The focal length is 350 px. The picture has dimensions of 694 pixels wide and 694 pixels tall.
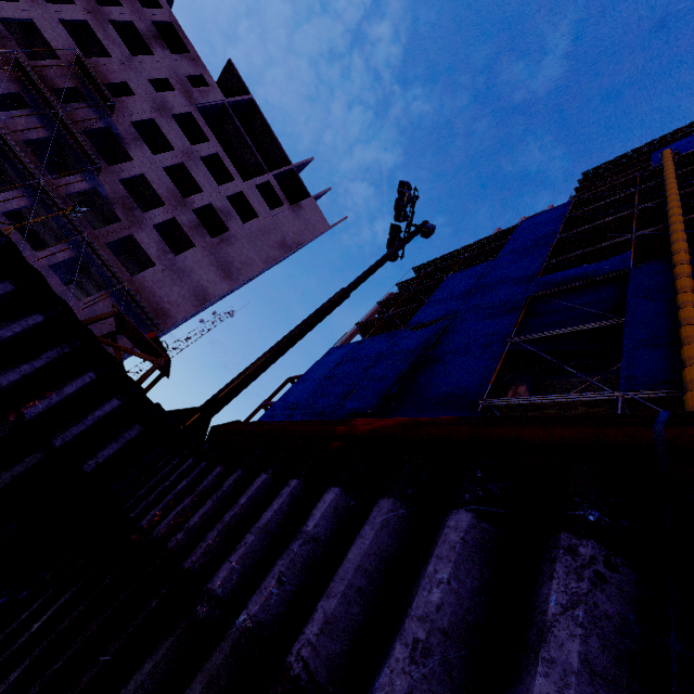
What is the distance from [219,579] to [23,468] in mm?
3836

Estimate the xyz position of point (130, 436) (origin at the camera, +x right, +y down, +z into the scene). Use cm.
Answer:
(-322, 133, 517)

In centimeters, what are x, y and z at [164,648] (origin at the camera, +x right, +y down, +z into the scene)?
(-107, 177, 203)

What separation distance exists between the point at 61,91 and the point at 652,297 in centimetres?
3892

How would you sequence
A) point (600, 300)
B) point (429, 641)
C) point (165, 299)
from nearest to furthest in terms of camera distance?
point (429, 641) < point (600, 300) < point (165, 299)

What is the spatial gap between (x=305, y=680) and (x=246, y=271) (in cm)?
3488

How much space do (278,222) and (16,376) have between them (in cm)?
3584

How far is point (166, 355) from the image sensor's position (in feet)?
23.9

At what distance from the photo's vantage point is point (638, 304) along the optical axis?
12.2 meters

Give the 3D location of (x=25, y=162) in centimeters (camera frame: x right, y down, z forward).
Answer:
(-2089, -1201, 2255)

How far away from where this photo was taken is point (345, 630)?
1610 millimetres

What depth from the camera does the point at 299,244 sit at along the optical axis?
38.9 meters

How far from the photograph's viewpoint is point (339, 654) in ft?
5.08

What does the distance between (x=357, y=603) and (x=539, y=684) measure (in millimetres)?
848

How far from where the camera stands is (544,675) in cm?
108

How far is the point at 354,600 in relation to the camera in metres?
1.69

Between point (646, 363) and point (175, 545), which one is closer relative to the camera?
point (175, 545)

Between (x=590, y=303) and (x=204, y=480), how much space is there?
1645 centimetres

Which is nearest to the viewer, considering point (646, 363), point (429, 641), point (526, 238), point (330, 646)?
point (429, 641)

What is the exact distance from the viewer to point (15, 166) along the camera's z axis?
23.5 metres

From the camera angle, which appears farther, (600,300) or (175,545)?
(600,300)

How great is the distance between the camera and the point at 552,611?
1202 mm

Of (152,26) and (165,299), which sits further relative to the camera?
(152,26)
